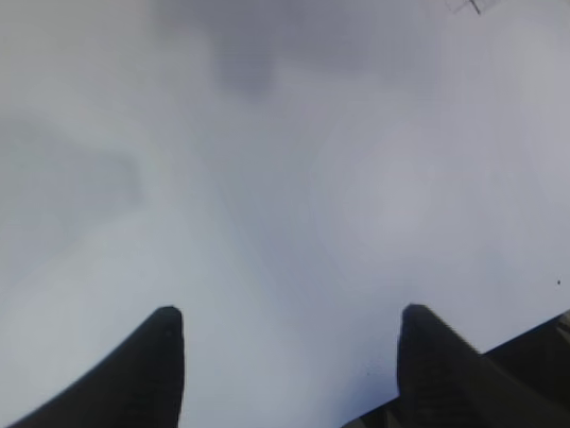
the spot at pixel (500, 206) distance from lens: 26.8 centimeters
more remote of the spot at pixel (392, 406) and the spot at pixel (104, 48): the spot at pixel (392, 406)
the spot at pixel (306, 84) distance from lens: 23.8 centimeters
